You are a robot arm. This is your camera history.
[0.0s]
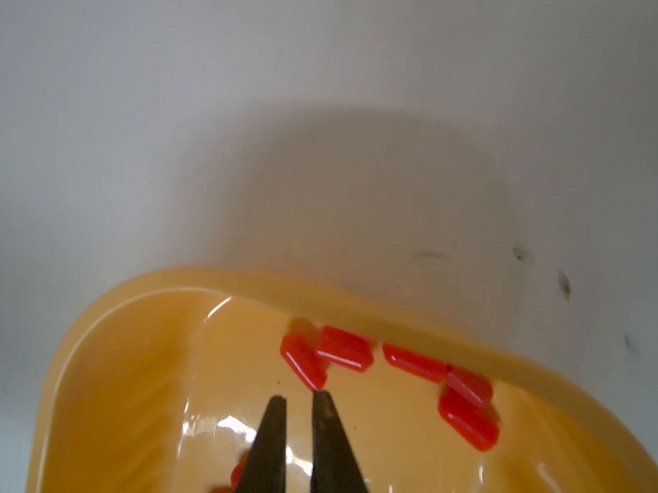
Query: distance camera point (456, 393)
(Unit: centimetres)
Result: 14.0 centimetres
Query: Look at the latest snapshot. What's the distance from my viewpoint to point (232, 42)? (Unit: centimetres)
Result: 14.1 centimetres
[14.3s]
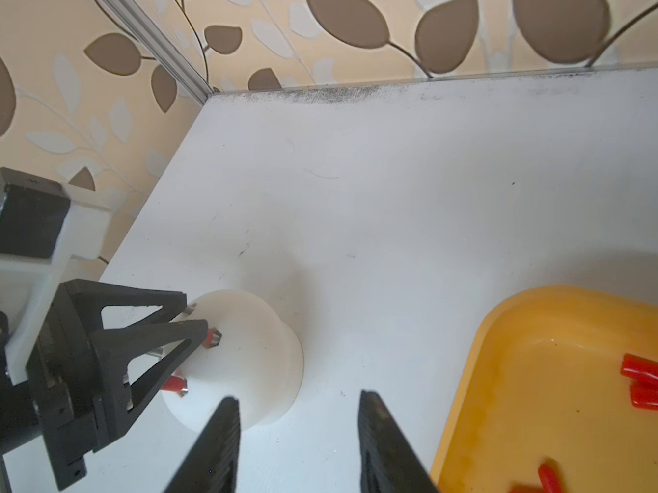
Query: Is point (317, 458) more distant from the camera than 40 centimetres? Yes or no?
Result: no
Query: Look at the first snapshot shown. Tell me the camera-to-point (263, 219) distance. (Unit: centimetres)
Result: 14.6 centimetres
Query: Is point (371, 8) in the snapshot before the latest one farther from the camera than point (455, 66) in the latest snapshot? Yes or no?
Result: no
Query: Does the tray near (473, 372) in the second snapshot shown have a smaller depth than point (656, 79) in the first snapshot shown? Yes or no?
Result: no
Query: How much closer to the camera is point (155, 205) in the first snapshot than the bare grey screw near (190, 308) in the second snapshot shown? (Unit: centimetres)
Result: 12.9 centimetres
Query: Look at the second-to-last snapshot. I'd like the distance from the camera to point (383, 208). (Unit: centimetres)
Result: 14.1 centimetres
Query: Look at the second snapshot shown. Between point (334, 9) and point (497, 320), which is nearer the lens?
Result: point (497, 320)
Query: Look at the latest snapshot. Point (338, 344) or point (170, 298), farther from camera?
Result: point (338, 344)
